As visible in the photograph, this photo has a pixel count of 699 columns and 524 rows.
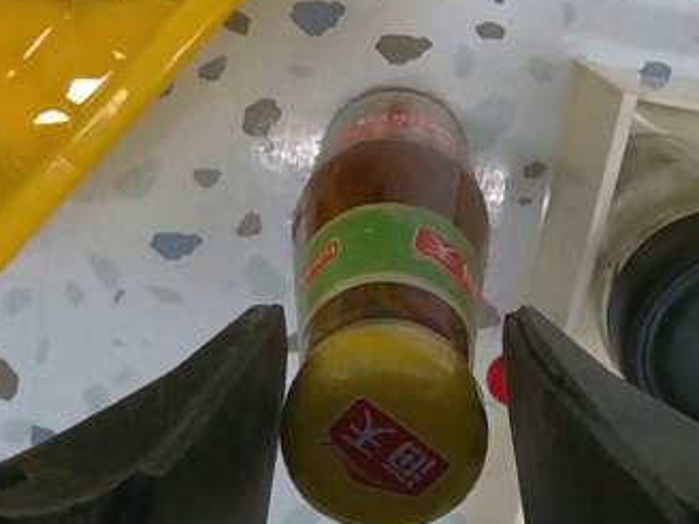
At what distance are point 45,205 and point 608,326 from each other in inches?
6.65

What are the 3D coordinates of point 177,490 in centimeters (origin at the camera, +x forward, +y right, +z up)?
(8.3, -1.7, -2.2)

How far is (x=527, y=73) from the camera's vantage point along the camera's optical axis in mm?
295

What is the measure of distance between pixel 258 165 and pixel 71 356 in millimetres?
113

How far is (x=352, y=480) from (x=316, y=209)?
0.075 metres

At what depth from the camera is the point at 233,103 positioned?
0.305 m

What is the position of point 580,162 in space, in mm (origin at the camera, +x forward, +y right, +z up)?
(261, 73, 32)

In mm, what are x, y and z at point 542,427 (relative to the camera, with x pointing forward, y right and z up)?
(113, 26, -22)

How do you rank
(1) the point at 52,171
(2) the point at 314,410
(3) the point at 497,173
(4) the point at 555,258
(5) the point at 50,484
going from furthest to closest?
(3) the point at 497,173
(4) the point at 555,258
(1) the point at 52,171
(2) the point at 314,410
(5) the point at 50,484

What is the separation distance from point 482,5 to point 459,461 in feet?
0.654

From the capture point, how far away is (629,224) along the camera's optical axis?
23.4cm

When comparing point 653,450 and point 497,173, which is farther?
point 497,173

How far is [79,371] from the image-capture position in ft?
1.147

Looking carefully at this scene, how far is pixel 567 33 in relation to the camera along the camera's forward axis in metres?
0.289

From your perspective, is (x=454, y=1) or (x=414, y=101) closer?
(x=414, y=101)

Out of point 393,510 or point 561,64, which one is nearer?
point 393,510

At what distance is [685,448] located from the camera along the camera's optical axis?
0.272 feet

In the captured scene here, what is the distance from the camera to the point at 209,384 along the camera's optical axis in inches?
4.14

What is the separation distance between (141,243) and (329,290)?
0.189 m

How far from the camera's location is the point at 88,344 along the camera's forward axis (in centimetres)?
34.5

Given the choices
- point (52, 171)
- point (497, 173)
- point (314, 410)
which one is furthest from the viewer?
point (497, 173)

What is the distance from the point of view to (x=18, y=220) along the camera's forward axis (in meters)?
0.260

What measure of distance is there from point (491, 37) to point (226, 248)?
12.7 centimetres
